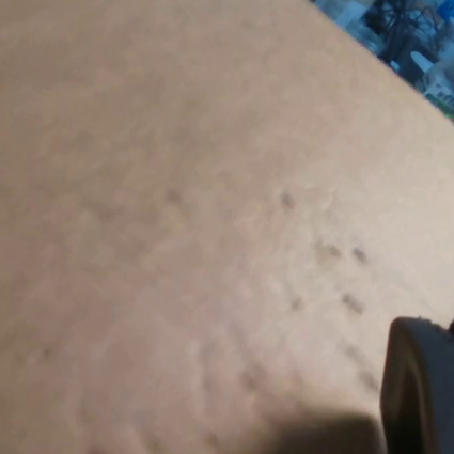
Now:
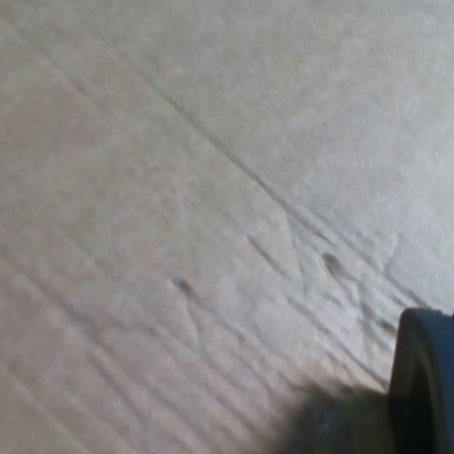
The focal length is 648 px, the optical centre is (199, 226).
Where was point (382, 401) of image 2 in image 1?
on the gripper
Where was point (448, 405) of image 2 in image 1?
on the gripper
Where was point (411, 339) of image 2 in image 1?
on the gripper
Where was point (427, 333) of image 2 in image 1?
on the gripper
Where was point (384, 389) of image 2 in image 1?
on the gripper
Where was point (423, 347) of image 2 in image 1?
on the gripper
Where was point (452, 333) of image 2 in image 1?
on the gripper
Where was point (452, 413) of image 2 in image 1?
on the gripper
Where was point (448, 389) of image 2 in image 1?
on the gripper
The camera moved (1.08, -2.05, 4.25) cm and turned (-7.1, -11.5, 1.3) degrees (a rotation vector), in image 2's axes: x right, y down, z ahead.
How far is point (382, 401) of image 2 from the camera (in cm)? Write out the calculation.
Same point in image 1: it moves with the camera, so can't triangulate
Depth by eye: about 11.7 cm
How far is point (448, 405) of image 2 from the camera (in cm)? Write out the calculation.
Same point in image 1: it moves with the camera, so can't triangulate
Depth by eye: about 8.2 cm
